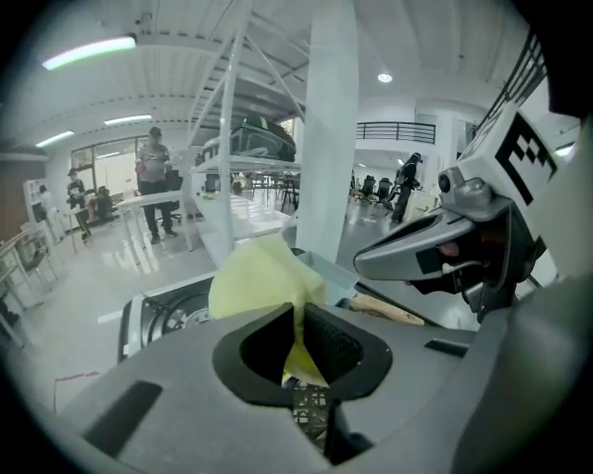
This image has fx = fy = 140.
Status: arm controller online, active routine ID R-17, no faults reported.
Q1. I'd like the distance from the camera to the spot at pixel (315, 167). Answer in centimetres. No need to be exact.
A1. 73 cm

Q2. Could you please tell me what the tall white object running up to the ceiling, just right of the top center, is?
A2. A white pillar

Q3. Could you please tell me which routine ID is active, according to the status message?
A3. R-17

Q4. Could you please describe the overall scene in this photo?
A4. A gripper holds a piece of pale yellow material in a large, bright indoor space with a white floor. Behind it are a white pillar, metal shelving, tables and several people. Ceiling lights shine overhead, and another gripper-like device is on the right.

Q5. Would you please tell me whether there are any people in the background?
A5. Yes, there are people in the background.

